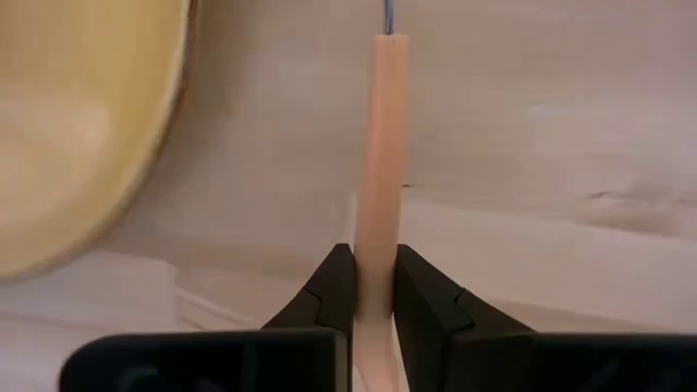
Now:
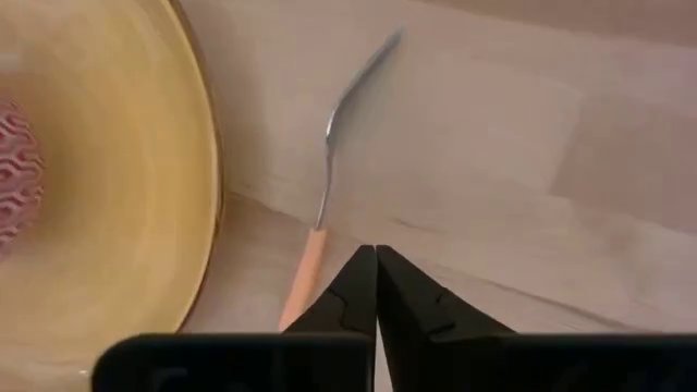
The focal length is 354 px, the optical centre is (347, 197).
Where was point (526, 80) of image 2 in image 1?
out of view
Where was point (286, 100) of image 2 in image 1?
out of view
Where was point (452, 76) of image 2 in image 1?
out of view
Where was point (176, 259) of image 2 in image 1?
[146, 17]
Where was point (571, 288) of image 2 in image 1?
out of view
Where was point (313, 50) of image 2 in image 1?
out of view
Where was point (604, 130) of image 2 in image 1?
out of view
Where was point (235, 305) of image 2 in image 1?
[250, 91]
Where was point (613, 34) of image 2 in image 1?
out of view
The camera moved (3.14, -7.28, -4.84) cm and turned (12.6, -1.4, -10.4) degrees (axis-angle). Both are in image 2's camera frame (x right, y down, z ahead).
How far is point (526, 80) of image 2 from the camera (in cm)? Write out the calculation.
Match in image 1: out of view, so can't triangulate
Estimated depth ≈ 14.9 cm
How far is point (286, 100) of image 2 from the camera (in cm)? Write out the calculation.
Match in image 1: out of view, so can't triangulate
Estimated depth ≈ 16.6 cm
